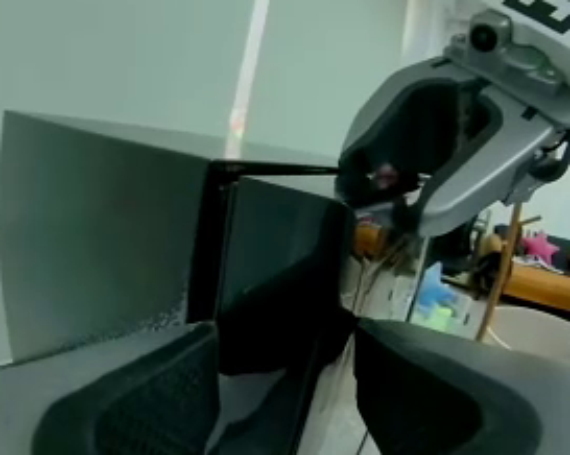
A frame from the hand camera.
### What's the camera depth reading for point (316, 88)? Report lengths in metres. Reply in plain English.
1.3 m, roughly.

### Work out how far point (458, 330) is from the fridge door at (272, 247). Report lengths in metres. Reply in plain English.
About 2.1 m.

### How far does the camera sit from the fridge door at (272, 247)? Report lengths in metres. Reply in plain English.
Close to 0.1 m.

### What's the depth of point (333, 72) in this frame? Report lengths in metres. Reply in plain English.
Point (333, 72) sits about 1.3 m away.

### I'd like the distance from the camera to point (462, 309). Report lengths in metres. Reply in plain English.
It's roughly 1.9 m from the lens.

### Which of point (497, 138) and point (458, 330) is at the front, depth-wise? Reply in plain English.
Point (497, 138), I think.

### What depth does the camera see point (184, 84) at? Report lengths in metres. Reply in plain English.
It's about 0.7 m away.

